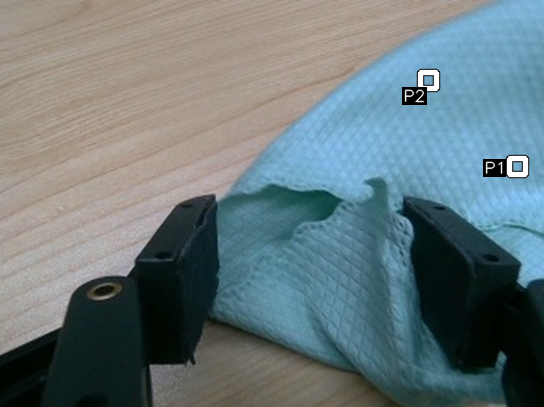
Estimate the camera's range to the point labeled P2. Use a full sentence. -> From the viewpoint of this photo, the point labeled P2 is 0.125m away.
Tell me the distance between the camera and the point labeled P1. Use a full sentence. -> From the viewpoint of this photo, the point labeled P1 is 0.103m away.
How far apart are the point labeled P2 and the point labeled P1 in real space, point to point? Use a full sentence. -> Going straight from the point labeled P2 to the point labeled P1 covers 0.041m.
